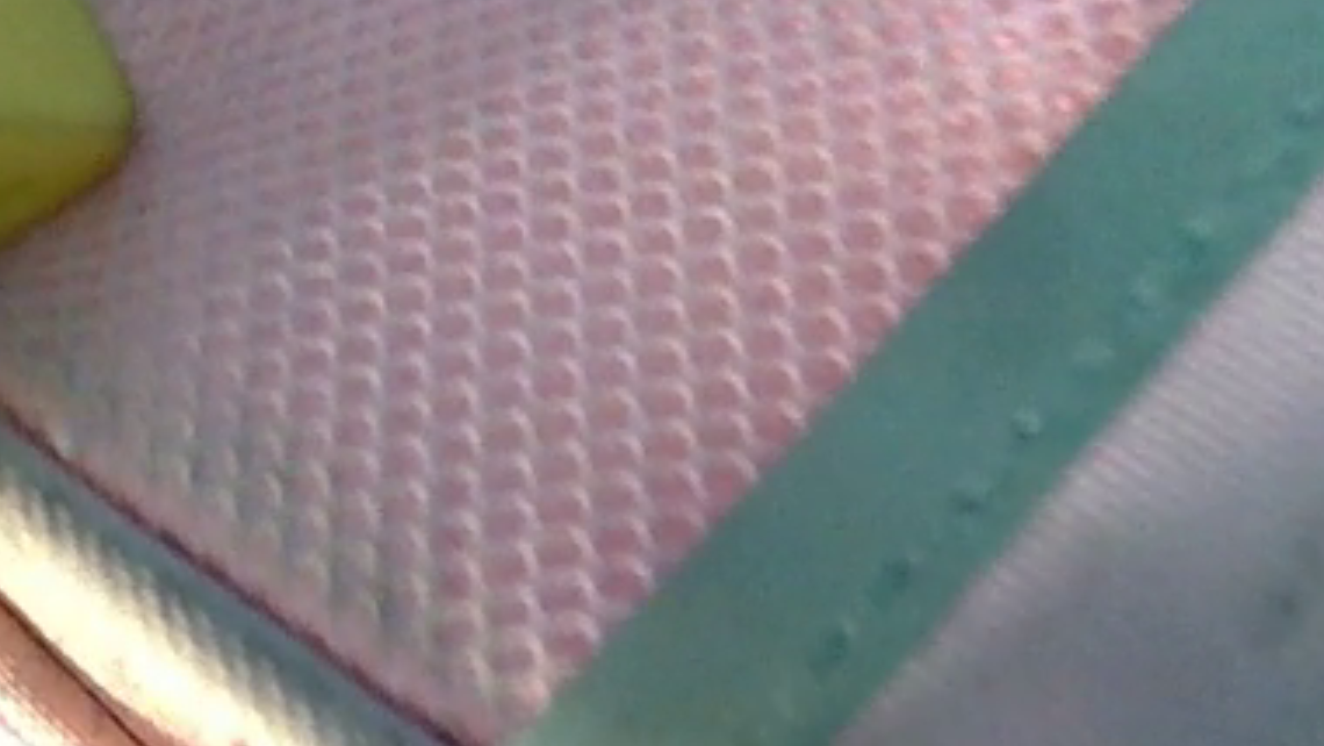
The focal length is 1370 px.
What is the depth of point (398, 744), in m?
0.060
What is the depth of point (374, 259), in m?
0.068
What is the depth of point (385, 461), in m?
0.064
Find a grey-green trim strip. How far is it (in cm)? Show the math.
Position in the image: (1036, 364)
Edge pixels: (1017, 196), (1180, 344)
Size in pixels = √((1180 − 1017)² + (344 − 196)²) = 220 px
Physical size ≈ 1.1 cm
Depth = focal length × physical size ÷ size in pixels = 1370 × 1.1 ÷ 220 = 6.9 cm
